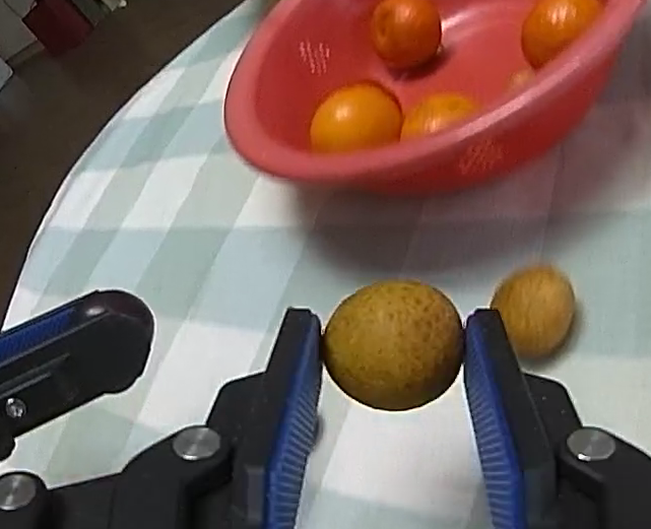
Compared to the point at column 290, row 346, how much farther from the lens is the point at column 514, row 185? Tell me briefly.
Looks like 5in.

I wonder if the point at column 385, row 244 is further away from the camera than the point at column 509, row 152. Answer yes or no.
Yes

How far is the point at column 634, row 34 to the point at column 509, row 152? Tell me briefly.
My estimate is 4in.

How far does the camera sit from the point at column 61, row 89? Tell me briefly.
Approximately 102in.

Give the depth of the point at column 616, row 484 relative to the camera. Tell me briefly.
3in, roughly.

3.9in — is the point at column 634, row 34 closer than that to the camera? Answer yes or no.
No

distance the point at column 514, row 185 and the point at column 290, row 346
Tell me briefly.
I get 6in.

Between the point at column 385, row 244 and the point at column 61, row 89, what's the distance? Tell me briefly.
roughly 109in

